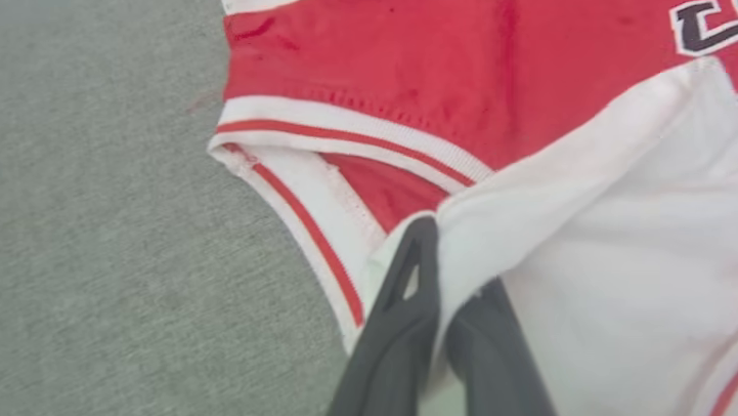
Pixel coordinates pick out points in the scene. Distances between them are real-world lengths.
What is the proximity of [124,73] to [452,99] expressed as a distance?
135 millimetres

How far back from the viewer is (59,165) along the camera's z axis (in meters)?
0.203

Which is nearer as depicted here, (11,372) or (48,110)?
(11,372)

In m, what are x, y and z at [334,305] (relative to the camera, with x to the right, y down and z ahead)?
(-0.009, 0.029, 0.153)

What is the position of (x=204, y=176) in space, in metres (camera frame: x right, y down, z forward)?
(-0.055, -0.011, 0.185)

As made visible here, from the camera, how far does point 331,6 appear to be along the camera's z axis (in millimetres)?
201

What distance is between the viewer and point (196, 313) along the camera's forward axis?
16.4 centimetres

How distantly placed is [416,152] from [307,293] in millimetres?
55

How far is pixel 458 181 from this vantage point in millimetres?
155

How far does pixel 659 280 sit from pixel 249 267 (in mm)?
122

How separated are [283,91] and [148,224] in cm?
6.3

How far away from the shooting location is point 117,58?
22.3cm

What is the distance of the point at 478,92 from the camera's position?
169mm

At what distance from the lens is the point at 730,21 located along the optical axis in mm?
161

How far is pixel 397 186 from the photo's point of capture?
162 mm

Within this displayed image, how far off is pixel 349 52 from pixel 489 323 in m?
0.138

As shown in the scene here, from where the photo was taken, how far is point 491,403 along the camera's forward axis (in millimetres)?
66

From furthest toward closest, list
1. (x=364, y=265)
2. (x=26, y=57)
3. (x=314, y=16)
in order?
1. (x=26, y=57)
2. (x=314, y=16)
3. (x=364, y=265)

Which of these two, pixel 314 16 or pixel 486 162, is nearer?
pixel 486 162

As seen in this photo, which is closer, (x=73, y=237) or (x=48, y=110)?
(x=73, y=237)

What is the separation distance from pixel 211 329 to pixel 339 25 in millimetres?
118

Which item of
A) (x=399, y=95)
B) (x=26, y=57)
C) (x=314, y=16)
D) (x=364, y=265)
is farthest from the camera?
(x=26, y=57)

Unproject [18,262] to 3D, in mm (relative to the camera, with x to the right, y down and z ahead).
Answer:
(-115, 18, 188)
